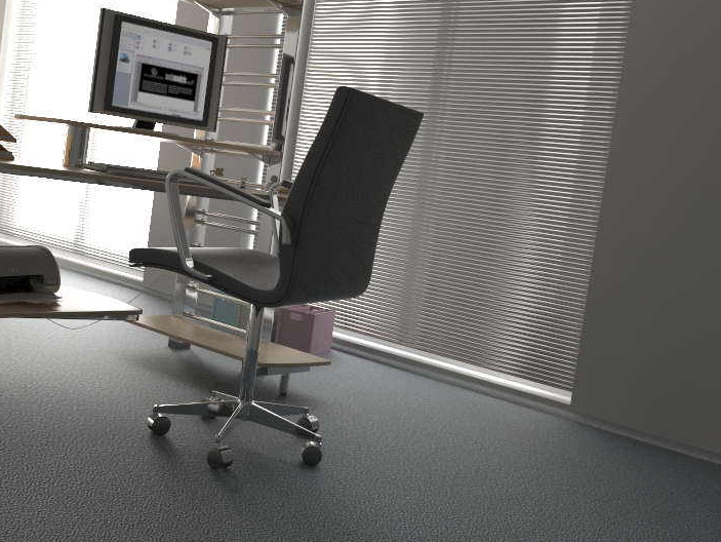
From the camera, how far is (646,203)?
3.49m

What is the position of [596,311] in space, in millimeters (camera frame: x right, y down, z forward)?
(923, 157, 3617)

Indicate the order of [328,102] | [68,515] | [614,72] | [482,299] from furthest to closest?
[328,102] → [482,299] → [614,72] → [68,515]

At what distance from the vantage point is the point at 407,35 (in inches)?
169

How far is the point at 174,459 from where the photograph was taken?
2.47 m

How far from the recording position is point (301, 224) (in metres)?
2.35

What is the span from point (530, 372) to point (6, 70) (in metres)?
4.72

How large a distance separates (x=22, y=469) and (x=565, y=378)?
2274 millimetres

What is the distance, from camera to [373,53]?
442cm

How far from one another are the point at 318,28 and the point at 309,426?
250 cm

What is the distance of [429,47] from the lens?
4.22m

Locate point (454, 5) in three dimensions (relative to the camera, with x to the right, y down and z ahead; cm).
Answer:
(43, -121, 413)

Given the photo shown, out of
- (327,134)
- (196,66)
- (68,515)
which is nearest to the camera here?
(68,515)

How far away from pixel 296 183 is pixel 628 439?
182 centimetres

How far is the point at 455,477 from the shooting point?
2.68 meters

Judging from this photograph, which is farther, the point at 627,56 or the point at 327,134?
the point at 627,56

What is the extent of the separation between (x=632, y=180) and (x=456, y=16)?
1170mm

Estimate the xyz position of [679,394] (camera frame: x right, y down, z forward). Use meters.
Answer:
(1.17, 0.45, 3.41)

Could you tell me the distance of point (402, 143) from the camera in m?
2.66

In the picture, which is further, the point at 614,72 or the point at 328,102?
the point at 328,102

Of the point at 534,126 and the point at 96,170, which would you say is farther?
the point at 534,126

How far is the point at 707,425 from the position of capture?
3.35 metres

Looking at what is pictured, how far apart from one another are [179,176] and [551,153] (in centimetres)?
188
